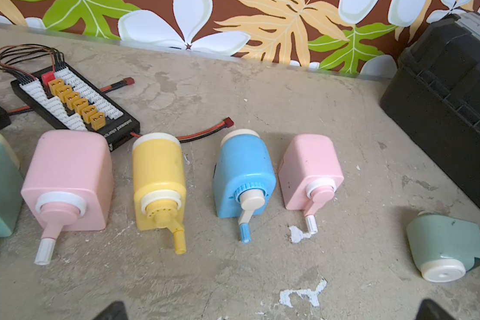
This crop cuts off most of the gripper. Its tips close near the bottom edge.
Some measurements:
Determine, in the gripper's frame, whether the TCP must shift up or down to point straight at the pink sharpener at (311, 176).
Down.
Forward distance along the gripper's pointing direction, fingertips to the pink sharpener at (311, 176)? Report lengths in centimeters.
21.7 centimeters.
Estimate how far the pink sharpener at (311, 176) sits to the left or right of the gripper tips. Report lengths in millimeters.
Right 41 millimeters.
